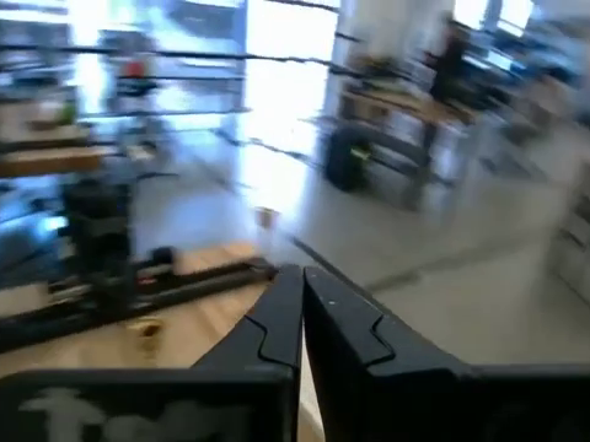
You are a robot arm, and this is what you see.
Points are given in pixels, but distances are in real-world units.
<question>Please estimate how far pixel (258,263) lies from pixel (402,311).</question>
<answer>1.55 m</answer>
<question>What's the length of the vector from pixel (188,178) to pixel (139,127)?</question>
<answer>0.77 m</answer>
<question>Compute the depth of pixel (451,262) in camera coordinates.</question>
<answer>2.85 m</answer>
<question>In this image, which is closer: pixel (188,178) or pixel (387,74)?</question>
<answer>Pixel (188,178)</answer>
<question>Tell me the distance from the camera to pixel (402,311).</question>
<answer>2.28 m</answer>
